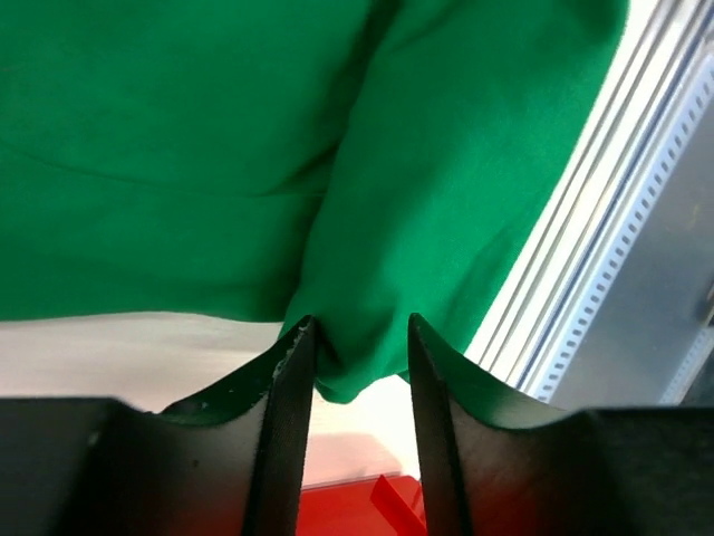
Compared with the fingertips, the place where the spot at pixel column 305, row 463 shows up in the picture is lower.
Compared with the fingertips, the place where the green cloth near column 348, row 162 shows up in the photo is higher.
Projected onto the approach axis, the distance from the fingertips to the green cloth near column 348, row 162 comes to 4.9 centimetres.
